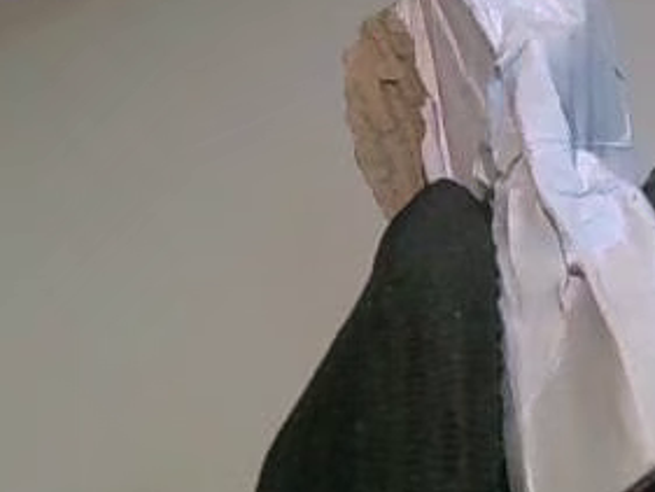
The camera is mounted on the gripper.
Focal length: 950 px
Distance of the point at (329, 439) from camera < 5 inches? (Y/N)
Y
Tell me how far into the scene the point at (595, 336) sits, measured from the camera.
2.5 inches
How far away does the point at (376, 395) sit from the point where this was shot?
2.5 inches
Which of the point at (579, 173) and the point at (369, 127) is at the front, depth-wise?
the point at (579, 173)
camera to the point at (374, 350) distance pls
2.6 inches
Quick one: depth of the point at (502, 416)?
2.6 inches
